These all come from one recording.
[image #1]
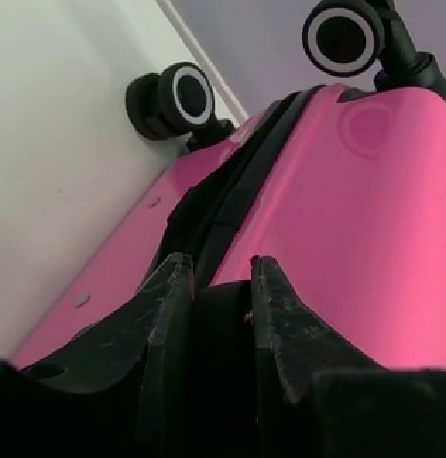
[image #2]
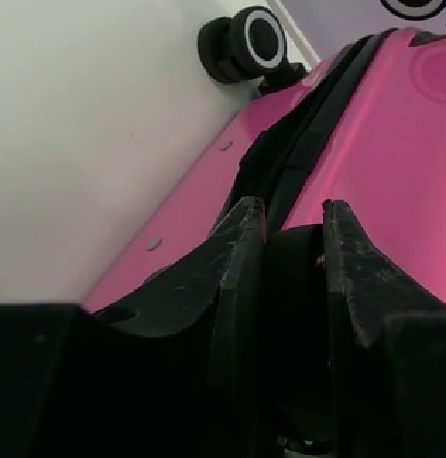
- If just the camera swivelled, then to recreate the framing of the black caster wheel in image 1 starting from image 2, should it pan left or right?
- Right.
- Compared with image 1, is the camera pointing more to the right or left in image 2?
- Left.
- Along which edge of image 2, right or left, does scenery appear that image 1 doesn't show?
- Left.
